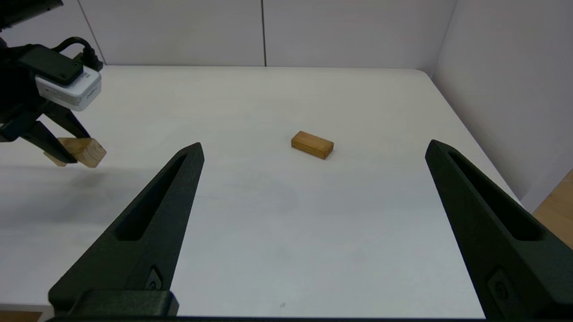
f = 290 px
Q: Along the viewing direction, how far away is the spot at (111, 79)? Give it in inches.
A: 26.5 inches.
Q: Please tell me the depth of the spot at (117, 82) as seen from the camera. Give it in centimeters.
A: 66.0 centimeters.
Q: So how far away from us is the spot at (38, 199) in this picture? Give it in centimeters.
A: 37.3 centimeters.
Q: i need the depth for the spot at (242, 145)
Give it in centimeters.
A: 46.1 centimeters.
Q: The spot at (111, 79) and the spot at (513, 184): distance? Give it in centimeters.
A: 81.4 centimeters.
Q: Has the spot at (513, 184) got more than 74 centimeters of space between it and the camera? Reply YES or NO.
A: NO.
